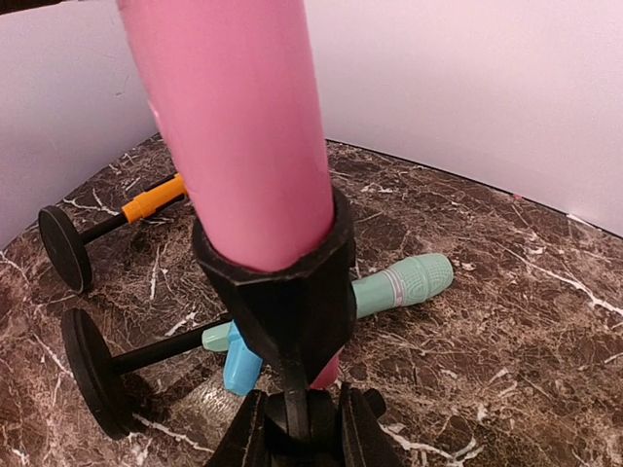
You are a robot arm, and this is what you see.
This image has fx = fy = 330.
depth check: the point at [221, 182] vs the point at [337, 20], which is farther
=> the point at [337, 20]
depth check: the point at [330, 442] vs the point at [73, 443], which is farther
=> the point at [73, 443]
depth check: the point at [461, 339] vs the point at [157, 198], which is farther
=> the point at [157, 198]
